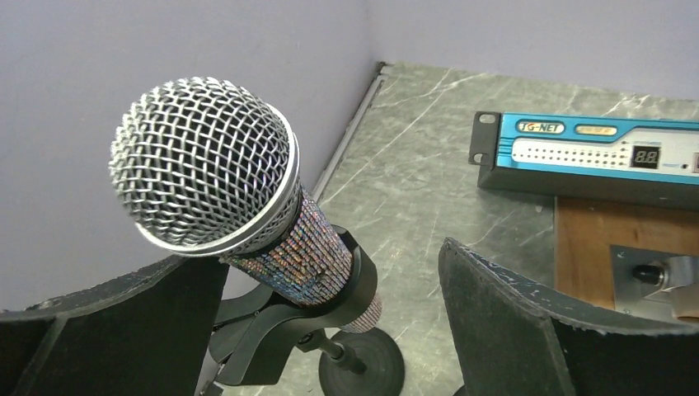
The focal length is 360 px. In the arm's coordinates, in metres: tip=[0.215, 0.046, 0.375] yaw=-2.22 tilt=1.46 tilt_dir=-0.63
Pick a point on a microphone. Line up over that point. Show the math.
Microphone: at (207, 161)
Going straight down, the gripper lands at: (334, 242)
Offset right in the picture ≈ -0.018 m
Offset up in the picture ≈ -0.009 m (measured in the arm's xy plane; from this camera angle, the point appears above the landing spot)
Picture right, in the arm's axes = (cos(yaw), sin(yaw)) = (cos(-2.22), sin(-2.22)) = (-0.605, -0.797)
Picture up, in the arm's axes = (-sin(yaw), cos(yaw)) = (0.797, -0.605)
Move = offset right * picture right + offset up * picture up = -0.018 * (-0.605, -0.797) + (-0.009) * (0.797, -0.605) = (0.004, 0.020) m
New position = tip + move = (0.215, 0.046) + (0.004, 0.020) = (0.219, 0.066) m
Distance to move = sqrt(0.004^2 + 0.020^2) = 0.02040 m
Already lined up (within 0.02 m)? 0.02040 >= 0.02, so no
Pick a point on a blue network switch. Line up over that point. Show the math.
Blue network switch: at (594, 161)
Going straight down, the gripper lands at: (334, 242)
Offset right in the picture ≈ 0.173 m
Offset up in the picture ≈ 0.099 m
Picture right, in the arm's axes = (cos(yaw), sin(yaw)) = (cos(-2.22), sin(-2.22)) = (-0.605, -0.797)
Picture up, in the arm's axes = (-sin(yaw), cos(yaw)) = (0.797, -0.605)
Move = offset right * picture right + offset up * picture up = 0.173 * (-0.605, -0.797) + 0.099 * (0.797, -0.605) = (-0.026, -0.198) m
New position = tip + move = (0.215, 0.046) + (-0.026, -0.198) = (0.189, -0.152) m
Distance to move = sqrt((-0.026)^2 + (-0.198)^2) = 0.200 m
Already lined up (within 0.02 m)? 0.200 >= 0.02, so no
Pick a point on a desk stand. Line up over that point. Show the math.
Desk stand: at (367, 363)
Going straight down, the gripper lands at: (334, 242)
Offset right in the picture ≈ -0.026 m (measured in the arm's xy plane; from this camera angle, the point appears right of the landing spot)
Offset up in the picture ≈ 0.001 m
Picture right, in the arm's axes = (cos(yaw), sin(yaw)) = (cos(-2.22), sin(-2.22)) = (-0.605, -0.797)
Picture up, in the arm's axes = (-sin(yaw), cos(yaw)) = (0.797, -0.605)
Move = offset right * picture right + offset up * picture up = -0.026 * (-0.605, -0.797) + 0.001 * (0.797, -0.605) = (0.017, 0.020) m
New position = tip + move = (0.215, 0.046) + (0.017, 0.020) = (0.232, 0.066) m
Distance to move = sqrt(0.017^2 + 0.020^2) = 0.026 m
Already lined up (within 0.02 m)? 0.026 >= 0.02, so no
